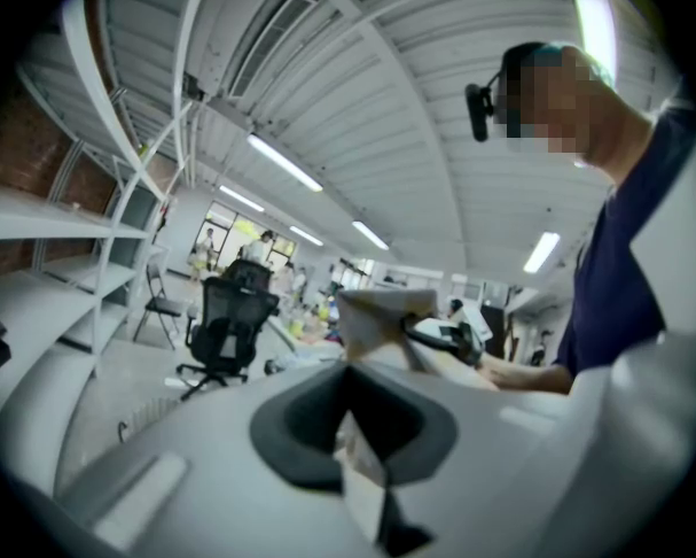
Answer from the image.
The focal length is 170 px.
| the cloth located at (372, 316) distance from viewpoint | 0.23 m. |
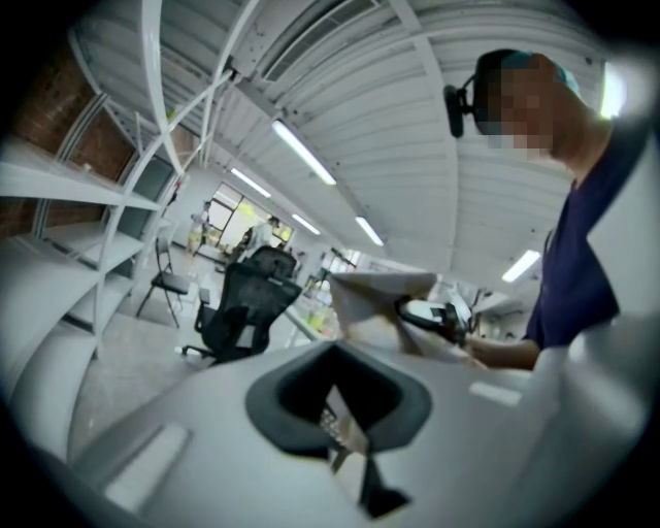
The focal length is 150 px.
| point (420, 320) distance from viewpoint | 0.19 m. |
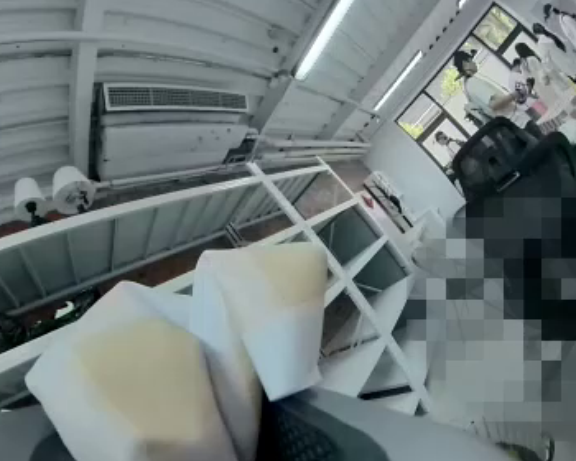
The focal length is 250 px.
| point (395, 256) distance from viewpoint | 2.25 m. |
